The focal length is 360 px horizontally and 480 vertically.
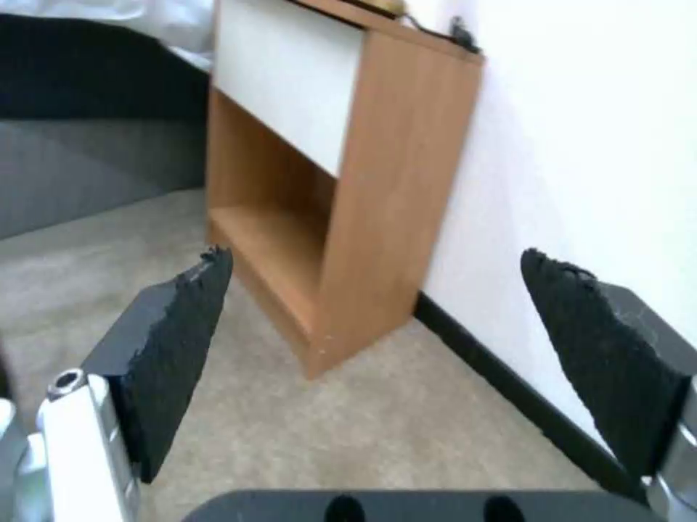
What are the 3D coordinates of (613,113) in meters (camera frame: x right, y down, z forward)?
(0.392, -0.164, 0.518)

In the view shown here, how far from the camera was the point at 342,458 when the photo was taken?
527mm

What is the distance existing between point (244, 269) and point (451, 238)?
0.440 m

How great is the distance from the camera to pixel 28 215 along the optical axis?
0.680 meters

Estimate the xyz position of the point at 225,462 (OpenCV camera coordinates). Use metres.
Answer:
(-0.167, 0.206, 0.479)

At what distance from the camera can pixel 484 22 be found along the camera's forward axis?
24.71 inches

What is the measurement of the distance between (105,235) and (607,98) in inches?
37.21

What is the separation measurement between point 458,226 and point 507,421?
30.0 centimetres

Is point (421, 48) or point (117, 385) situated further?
point (421, 48)

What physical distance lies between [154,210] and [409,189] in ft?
2.096

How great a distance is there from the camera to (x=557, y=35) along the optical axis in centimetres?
55.3

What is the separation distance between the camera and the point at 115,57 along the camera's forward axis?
2.143 ft

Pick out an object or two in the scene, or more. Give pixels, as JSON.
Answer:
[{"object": "nightstand", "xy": [327, 181]}]

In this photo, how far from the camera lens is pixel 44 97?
615 mm

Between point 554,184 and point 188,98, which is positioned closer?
point 554,184

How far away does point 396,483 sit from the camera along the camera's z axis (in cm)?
52.3

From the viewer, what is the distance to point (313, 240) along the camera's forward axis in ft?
2.698

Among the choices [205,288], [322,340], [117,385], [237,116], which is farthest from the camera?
[237,116]
